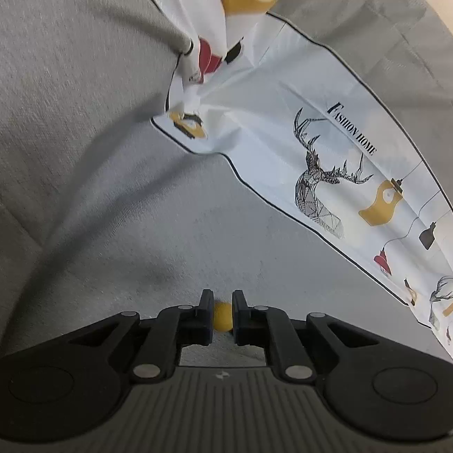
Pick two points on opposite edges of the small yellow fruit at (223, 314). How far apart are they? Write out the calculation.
Physical size ≈ 2.9 cm
Opposite edges: (223, 301), (223, 332)
Size in pixels = 332 − 301 = 31 px
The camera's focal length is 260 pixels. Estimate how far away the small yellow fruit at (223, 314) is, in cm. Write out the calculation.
Depth = focal length × physical size / size in pixels = 260 × 2.9 / 31 = 24.3 cm
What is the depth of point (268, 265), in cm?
30.7
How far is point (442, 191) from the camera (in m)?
0.416
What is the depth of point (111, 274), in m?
0.199
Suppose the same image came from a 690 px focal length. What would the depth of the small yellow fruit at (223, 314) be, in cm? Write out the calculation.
Depth = focal length × physical size / size in pixels = 690 × 2.9 / 31 = 64.5 cm
